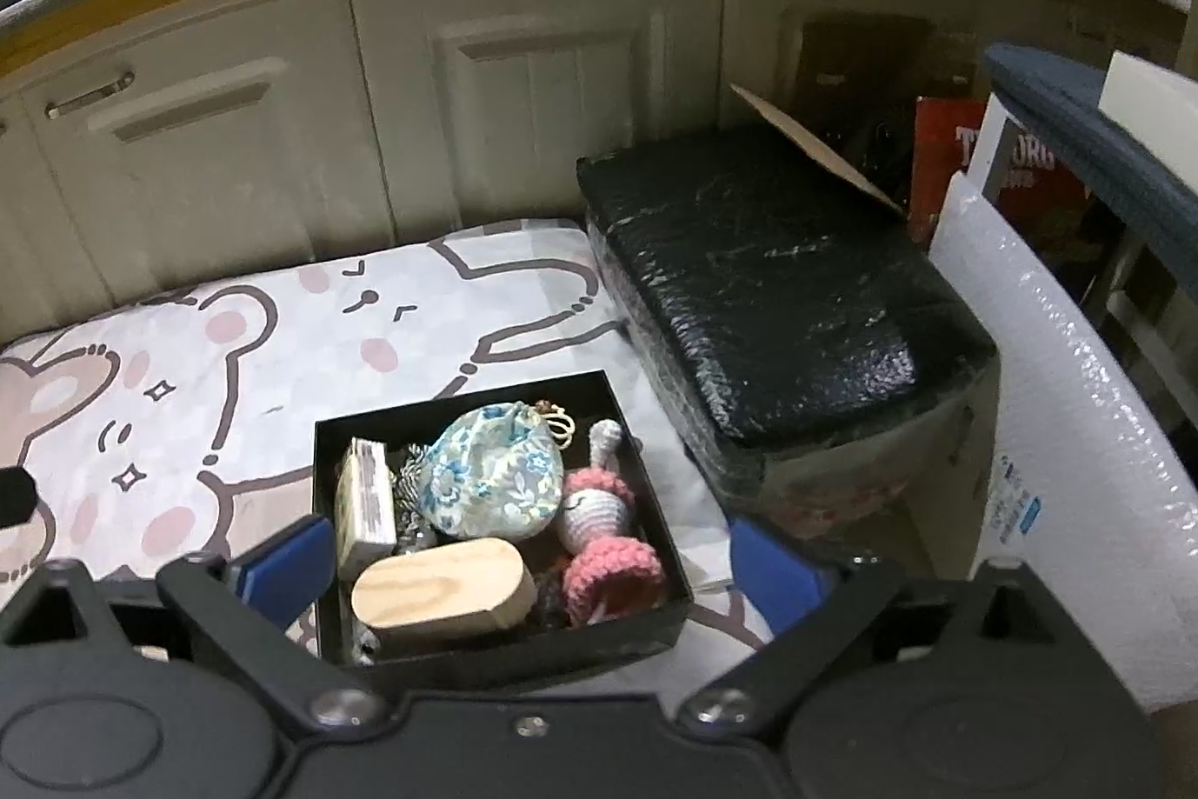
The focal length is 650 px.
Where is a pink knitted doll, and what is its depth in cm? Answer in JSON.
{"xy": [597, 527], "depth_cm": 37.4}
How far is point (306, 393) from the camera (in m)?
0.528
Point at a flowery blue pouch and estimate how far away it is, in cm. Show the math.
Pixel: (493, 475)
Edge pixels: (414, 496), (561, 458)
Apparent span = √((561 - 414)² + (496 - 458)²) = 152 px
Physical span ≈ 9.3 cm
Depth = focal length · physical span / apparent span = 650 · 9.3 / 152 = 39.8 cm
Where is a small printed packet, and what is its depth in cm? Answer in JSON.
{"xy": [367, 512], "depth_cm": 36.0}
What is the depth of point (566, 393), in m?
0.447
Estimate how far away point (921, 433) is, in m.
0.440
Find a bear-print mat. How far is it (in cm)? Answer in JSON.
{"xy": [196, 382], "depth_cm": 54.2}
